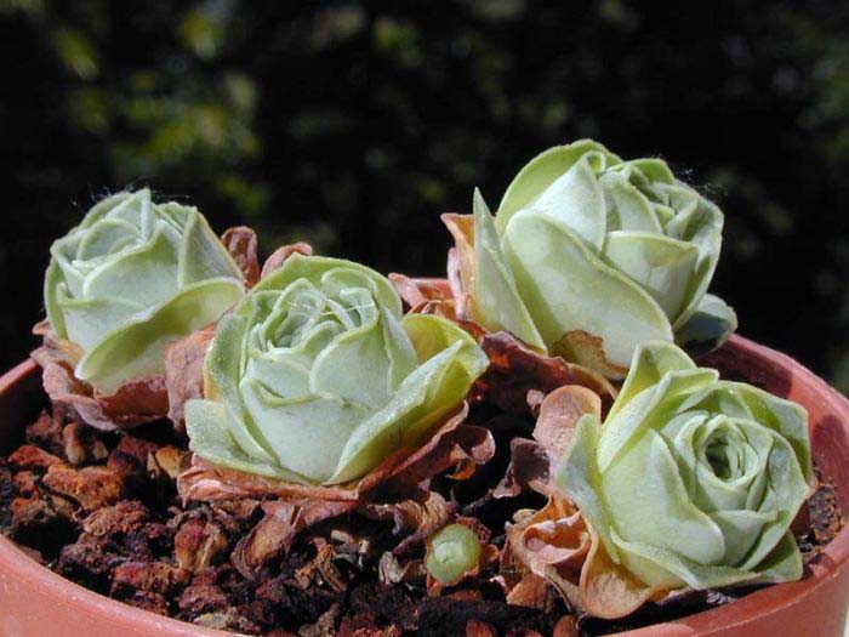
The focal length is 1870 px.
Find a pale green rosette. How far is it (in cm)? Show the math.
Pixel: (326, 375)
Edge pixels: (186, 411), (474, 341)
Size in the image = sqrt((474 - 186)^2 + (411 - 341)^2) = 296 px
Physical size: about 3.5 cm
Depth = focal length * physical size / size in the image = 1870 * 3.5 / 296 = 22.1 cm
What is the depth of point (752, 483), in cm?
21.0
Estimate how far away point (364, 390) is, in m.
0.218
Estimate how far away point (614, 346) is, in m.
0.235
